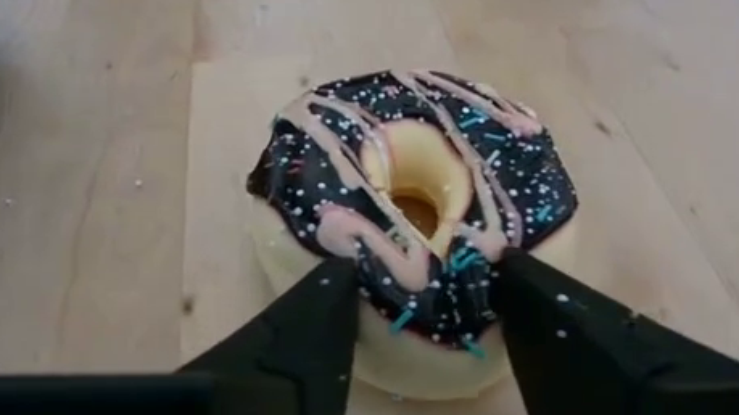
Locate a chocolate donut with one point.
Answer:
(416,185)

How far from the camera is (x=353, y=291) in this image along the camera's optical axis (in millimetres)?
89

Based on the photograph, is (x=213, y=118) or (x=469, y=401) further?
(x=213, y=118)

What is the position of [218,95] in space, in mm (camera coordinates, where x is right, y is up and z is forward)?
(-45, 33, 154)

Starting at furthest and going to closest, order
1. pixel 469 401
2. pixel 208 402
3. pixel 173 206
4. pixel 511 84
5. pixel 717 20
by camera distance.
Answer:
pixel 717 20 > pixel 511 84 > pixel 173 206 > pixel 469 401 > pixel 208 402

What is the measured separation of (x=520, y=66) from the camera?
0.552ft

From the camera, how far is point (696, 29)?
185mm

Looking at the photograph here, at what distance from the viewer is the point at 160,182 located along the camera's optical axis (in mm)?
135

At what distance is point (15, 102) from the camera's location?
0.149m

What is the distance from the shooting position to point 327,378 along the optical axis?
0.239ft

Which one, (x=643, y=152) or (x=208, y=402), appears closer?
(x=208, y=402)

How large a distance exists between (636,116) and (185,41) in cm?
14.5

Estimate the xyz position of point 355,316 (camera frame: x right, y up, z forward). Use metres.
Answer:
(-0.002, -0.019, 0.092)

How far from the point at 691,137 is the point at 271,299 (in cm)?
13.1

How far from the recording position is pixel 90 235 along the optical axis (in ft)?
0.409

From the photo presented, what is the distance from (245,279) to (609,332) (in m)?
0.079

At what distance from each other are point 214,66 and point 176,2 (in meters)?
0.039

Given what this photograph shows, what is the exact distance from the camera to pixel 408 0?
186 millimetres
